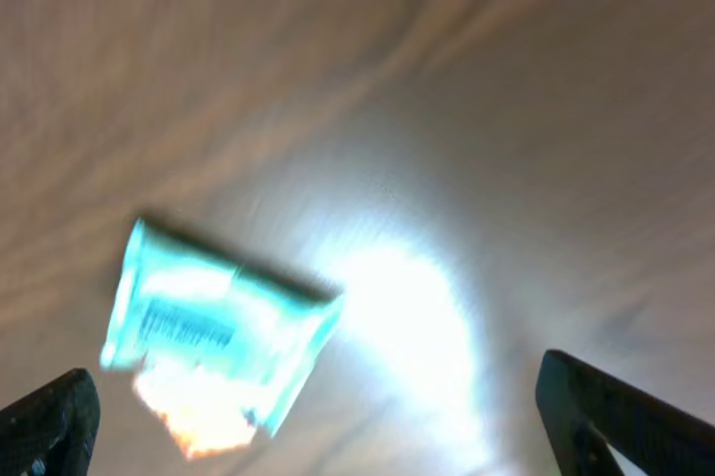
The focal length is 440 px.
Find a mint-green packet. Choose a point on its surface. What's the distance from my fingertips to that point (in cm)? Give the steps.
Where the fingertips would meet: at (305, 398), depth ≈ 9.5 cm
Mint-green packet: at (210, 316), depth ≈ 26.6 cm
Forward = object depth − fingertip depth = 26.6 − 9.5 = 17.1 cm
Right of the fingertips ≈ -5.9 cm
Down from the fingertips ≈ 1.3 cm
Total distance = √(forward² + right² + down²) = √(17.1² + (-5.9)² + 1.3²) = 18.1 cm
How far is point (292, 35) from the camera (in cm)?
20.6
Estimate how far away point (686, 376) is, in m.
0.272
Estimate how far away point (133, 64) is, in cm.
21.7
